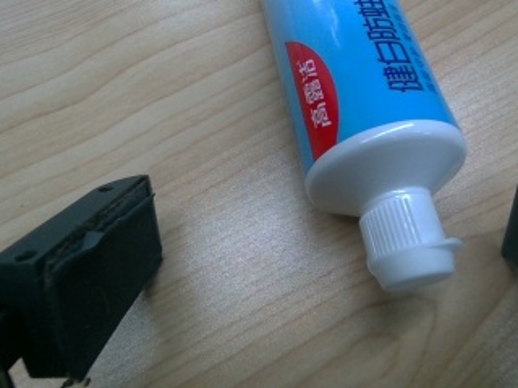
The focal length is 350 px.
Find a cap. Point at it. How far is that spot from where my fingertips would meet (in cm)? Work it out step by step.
Where the fingertips would meet: at (340, 200), depth ≈ 11.2 cm
Cap: at (410, 249), depth ≈ 6.9 cm
Ahead = object depth - fingertip depth = 6.9 - 11.2 = -4.3 cm
Right of the fingertips ≈ 1.0 cm
Down from the fingertips ≈ 0.9 cm
Straight-line distance = sqrt(ahead^2 + right^2 + down^2) = sqrt((-4.3)^2 + 1.0^2 + 0.9^2) = 4.5 cm
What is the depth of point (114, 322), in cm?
6.7
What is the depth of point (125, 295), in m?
0.071
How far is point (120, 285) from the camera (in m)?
0.069
